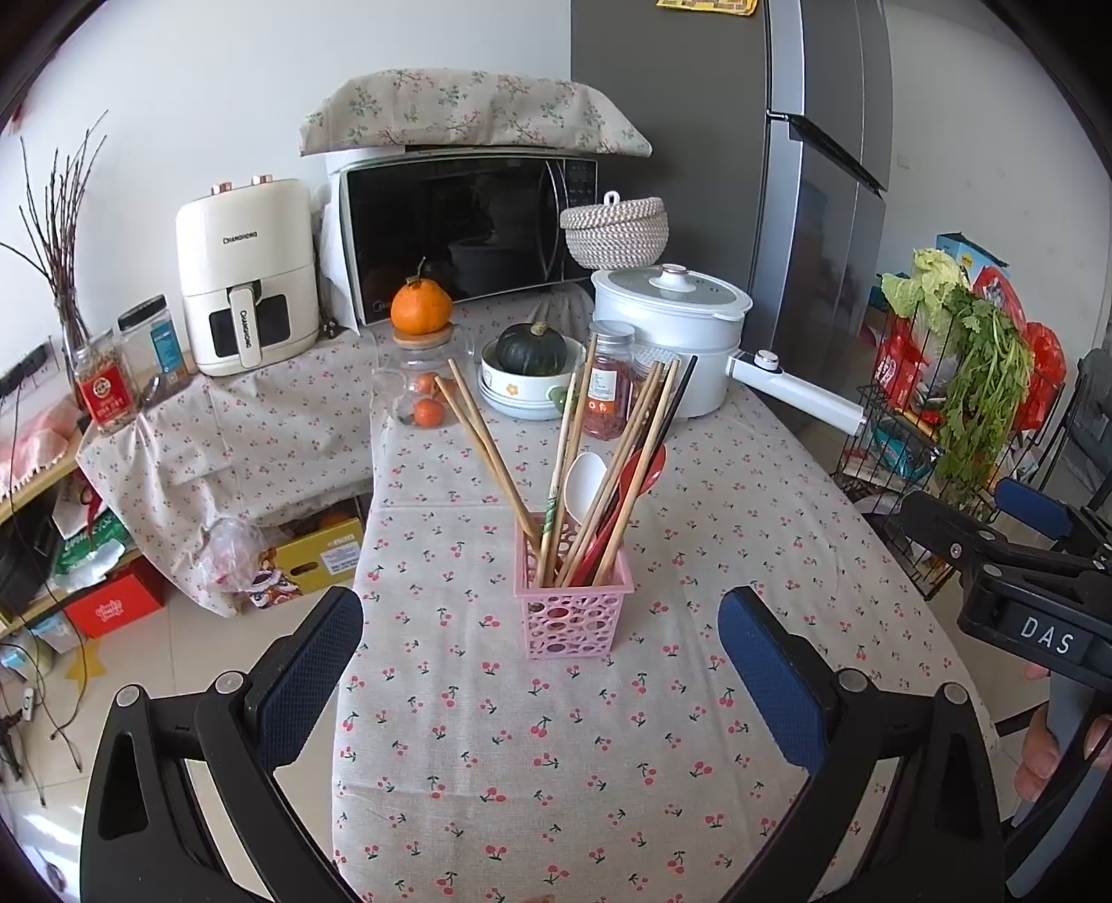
[INFO] the squash at (x=530, y=349) aperture needed: 0.099 metres
[INFO] straight-line distance the red spoon at (x=589, y=565) to the squash at (x=530, y=349): 0.349 metres
[INFO] the squash at (x=530, y=349)/the pink perforated utensil holder farther from lens: The squash
